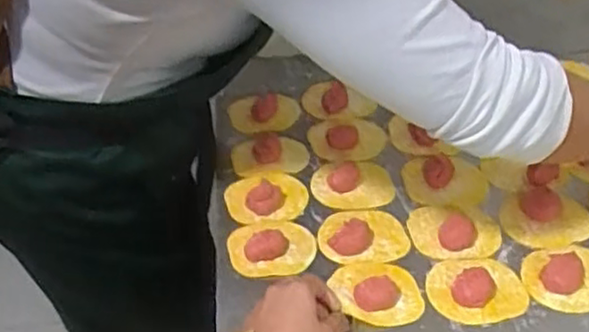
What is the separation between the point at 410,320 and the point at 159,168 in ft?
1.004

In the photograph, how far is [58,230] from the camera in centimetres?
72.5

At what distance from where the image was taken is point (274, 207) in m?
0.726

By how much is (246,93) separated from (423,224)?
32.7 centimetres

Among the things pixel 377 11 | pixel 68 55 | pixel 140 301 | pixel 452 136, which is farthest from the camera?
pixel 140 301

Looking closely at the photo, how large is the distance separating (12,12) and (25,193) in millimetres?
185

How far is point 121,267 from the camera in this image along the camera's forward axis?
78.4cm

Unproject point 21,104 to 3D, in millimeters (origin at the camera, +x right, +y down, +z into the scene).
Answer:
(-261, -58, 649)

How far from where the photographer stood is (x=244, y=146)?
2.649 ft

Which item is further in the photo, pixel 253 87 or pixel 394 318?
pixel 253 87

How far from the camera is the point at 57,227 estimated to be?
721 mm

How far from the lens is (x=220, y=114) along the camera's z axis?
0.846 metres

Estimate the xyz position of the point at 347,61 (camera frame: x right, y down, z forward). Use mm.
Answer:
(41, -81, 537)

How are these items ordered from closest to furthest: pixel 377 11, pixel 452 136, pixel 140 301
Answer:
pixel 377 11, pixel 452 136, pixel 140 301

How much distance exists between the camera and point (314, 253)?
683 millimetres

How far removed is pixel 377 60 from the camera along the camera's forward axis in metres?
0.519

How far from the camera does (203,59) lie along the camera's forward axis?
0.629 m

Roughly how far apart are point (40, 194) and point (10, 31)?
166mm

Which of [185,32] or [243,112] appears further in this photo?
[243,112]

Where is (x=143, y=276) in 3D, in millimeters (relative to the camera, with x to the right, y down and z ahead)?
(-180, 131, 801)

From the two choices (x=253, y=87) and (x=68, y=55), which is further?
(x=253, y=87)

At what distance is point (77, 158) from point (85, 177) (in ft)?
0.076

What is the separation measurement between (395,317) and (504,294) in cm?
10.2
